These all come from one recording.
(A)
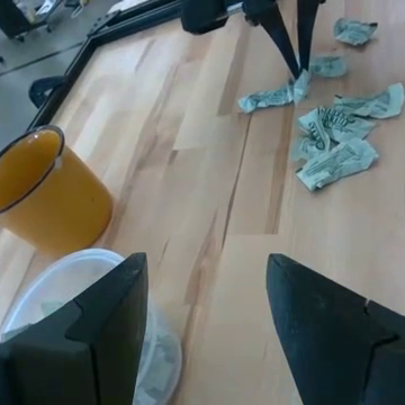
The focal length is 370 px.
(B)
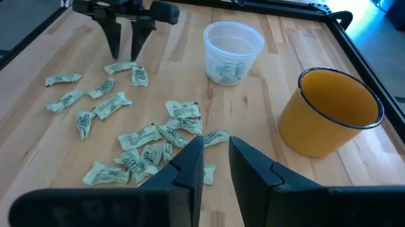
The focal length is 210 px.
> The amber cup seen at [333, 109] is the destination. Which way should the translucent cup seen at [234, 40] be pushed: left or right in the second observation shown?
Right
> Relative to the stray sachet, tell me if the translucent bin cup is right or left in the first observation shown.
Left
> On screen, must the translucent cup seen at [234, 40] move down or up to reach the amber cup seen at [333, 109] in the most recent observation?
Down
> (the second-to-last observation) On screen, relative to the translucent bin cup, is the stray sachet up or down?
Up
